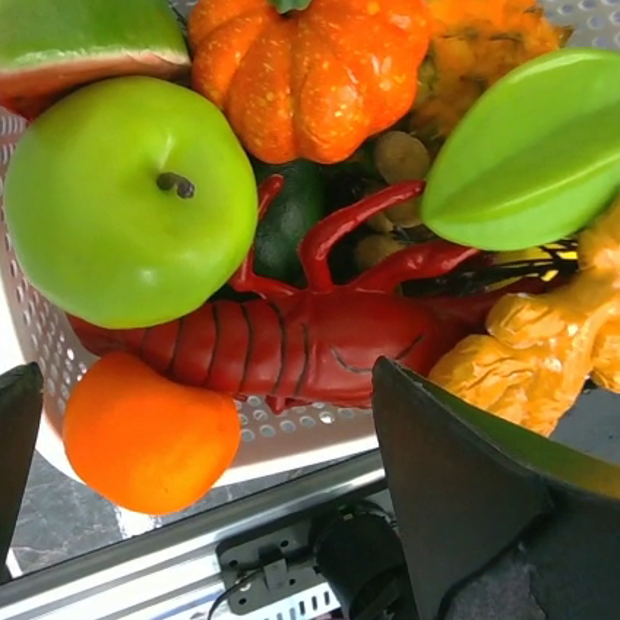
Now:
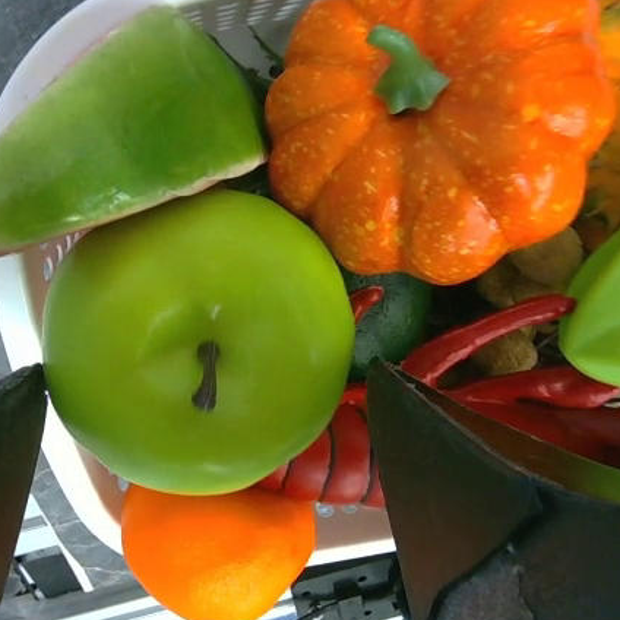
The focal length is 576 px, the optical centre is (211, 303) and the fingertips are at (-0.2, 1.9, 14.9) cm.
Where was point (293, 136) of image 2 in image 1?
[210, 39]
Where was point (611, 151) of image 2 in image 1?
[442, 84]
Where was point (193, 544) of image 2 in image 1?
[134, 426]
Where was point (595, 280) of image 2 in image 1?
[436, 159]
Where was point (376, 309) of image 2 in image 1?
[279, 205]
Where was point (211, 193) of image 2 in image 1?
[152, 77]
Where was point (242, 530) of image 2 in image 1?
[175, 410]
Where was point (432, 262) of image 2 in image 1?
[315, 125]
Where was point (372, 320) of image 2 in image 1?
[276, 219]
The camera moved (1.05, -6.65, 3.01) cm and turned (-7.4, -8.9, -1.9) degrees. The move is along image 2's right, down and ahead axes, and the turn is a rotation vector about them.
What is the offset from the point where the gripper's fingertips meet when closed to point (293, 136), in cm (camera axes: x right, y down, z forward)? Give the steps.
Same point in image 1: (210, 39)
Lens distortion: small
Corrected for the turn = (210, 39) rotated by (7.4, 8.9, 1.9) degrees = (314, -60)
Disparity in y = -60 - 136 = -196 px
Pixels from centre = -60 - 303 = -363 px
Depth = (focal length * move down - pixels from centre * move ahead) / disparity = (576 * (-6.65) - (-363) * 3.01) / (-196) = (-3830.4 - (-1092.63)) / (-196) = -2737.77 / (-196) = 14.0 cm
Right of the camera = (x - centre x) * depth / focal length = (293 - 211) * 14.0 / 576 = 2.0 cm
Down from the camera = (y - centre y) * depth / focal length = (136 - 303) * 14.0 / 576 = -4.1 cm
From the fingertips = (right, down, depth) - fingertips = (2.0, -4.1, 14.0) - (-0.2, 1.9, 14.9) = (2.2, -6.0, -0.9) cm
Is that point where the fingertips would close? no
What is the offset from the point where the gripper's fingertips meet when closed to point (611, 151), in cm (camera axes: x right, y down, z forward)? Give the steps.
Same point in image 1: (442, 84)
Lens distortion: small
Corrected for the turn = (442, 84) rotated by (7.4, 8.9, 1.9) degrees = (583, -19)
Disparity in y = -19 - 151 = -170 px
Pixels from centre = -19 - 303 = -322 px
Depth = (focal length * move down - pixels from centre * move ahead) / disparity = (576 * (-6.65) - (-322) * 3.01) / (-170) = (-3830.4 - (-969.22)) / (-170) = -2861.18 / (-170) = 16.8 cm
Right of the camera ~ 11.9 cm
Down from the camera ~ -4.5 cm
From the fingertips = (right, down, depth) - fingertips = (11.9, -4.5, 16.8) - (-0.2, 1.9, 14.9) = (12.1, -6.4, 1.9) cm
Is that point where the fingertips would close? no
